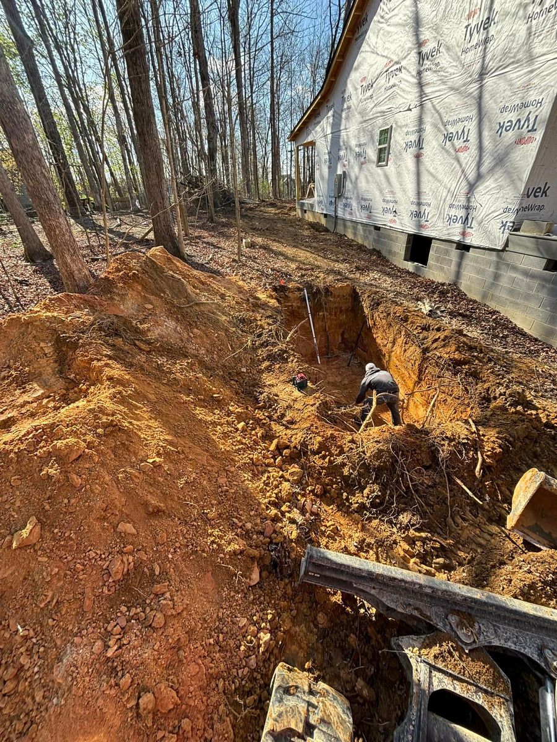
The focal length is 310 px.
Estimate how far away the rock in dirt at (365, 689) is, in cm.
203.7
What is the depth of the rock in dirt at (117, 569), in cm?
202.7
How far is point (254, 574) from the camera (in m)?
2.328
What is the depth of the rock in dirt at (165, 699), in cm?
172.9
